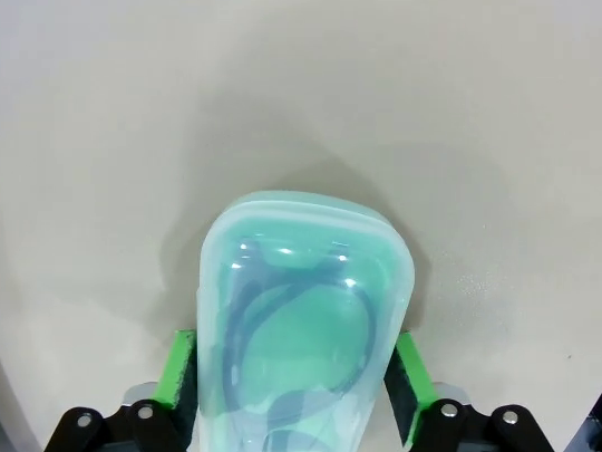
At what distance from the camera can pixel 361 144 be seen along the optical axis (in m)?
0.122

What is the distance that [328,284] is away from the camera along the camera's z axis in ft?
0.365

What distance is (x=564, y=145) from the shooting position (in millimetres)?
118

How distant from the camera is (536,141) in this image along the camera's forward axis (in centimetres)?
11.8

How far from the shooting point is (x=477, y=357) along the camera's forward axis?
5.94 inches

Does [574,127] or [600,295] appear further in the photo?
[600,295]

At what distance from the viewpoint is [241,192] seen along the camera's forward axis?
12.8 cm

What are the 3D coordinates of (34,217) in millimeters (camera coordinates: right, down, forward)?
(-104, -5, 133)

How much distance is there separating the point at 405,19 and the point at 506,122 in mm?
46

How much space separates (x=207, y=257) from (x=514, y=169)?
103 mm

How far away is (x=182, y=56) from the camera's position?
0.370 feet

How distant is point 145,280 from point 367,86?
10.3 centimetres

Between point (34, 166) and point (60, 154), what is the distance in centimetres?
1.4

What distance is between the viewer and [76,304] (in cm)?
14.7

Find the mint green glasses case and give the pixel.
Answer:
[299,294]

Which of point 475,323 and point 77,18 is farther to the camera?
point 475,323

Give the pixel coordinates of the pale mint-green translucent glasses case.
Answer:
[299,339]

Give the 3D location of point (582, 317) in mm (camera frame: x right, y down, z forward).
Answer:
(124, 39, 143)
